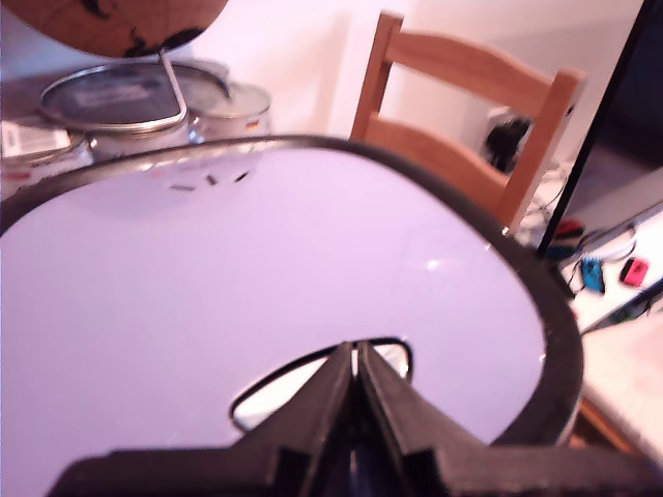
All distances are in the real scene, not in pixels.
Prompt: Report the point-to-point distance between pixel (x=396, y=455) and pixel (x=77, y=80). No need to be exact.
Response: Approx. 59 cm

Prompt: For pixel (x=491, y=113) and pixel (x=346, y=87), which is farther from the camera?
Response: Pixel (x=491, y=113)

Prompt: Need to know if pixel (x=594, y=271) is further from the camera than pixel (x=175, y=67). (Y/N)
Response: Y

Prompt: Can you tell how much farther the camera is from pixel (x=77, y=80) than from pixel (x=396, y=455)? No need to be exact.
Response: Approx. 46 cm

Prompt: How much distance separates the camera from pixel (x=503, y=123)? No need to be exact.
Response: Approx. 115 cm

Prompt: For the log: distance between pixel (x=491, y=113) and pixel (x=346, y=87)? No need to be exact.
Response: Approx. 44 cm

